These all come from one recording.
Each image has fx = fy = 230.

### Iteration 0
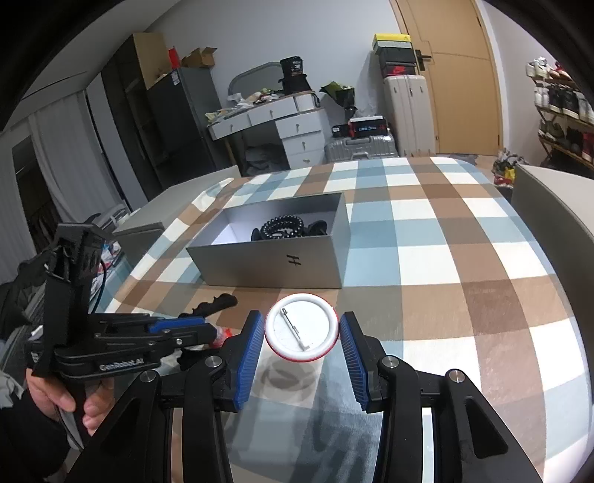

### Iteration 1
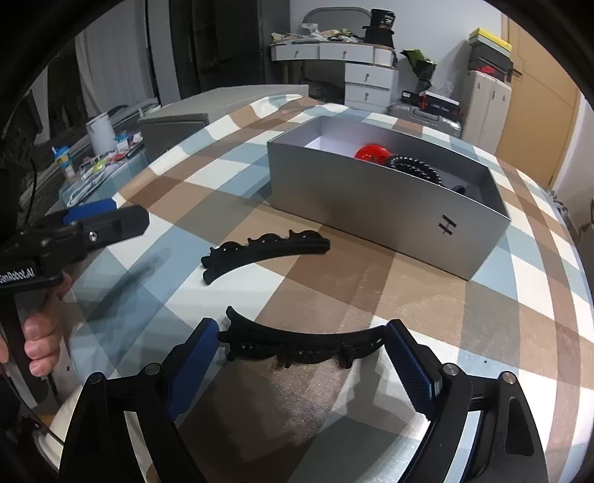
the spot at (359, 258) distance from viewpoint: 16.4 cm.
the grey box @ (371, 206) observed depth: 15.2 cm.
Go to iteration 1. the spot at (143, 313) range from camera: 13.2 cm.
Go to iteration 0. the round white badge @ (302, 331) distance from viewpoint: 12.1 cm.
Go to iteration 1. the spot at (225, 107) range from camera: 35.7 cm.
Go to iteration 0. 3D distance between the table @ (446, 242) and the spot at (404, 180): 21.3 cm.
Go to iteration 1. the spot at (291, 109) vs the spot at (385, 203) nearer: The spot at (385, 203).
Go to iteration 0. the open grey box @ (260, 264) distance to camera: 23.6 cm.
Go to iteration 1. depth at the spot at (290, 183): 17.3 cm.
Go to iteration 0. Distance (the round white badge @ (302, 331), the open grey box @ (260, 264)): 12.8 cm.
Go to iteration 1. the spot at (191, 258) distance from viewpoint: 16.6 cm.
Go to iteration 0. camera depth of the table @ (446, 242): 23.8 cm.
